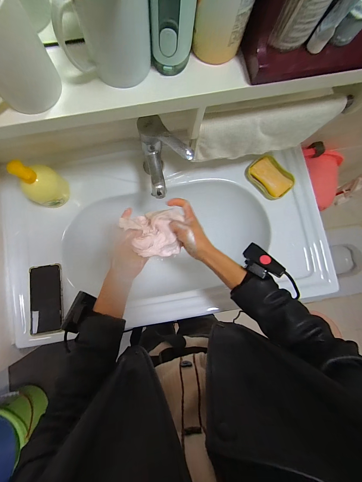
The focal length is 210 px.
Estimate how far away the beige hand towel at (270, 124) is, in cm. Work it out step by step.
Edges: (197, 137), (341, 112)
Physical span ≈ 27.9 cm
Span in the image = √((341 − 197)² + (137 − 112)²) = 146 px
Depth = focal length × physical span ÷ span in the image = 210 × 27.9 ÷ 146 = 40.1 cm
